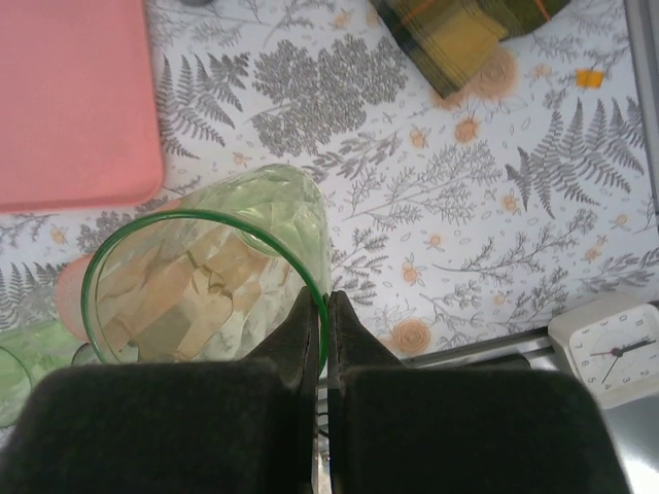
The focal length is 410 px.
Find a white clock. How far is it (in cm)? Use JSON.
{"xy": [604, 340], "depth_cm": 36.6}
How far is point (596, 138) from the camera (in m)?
0.375
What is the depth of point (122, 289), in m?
0.150
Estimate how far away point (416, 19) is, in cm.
34.2
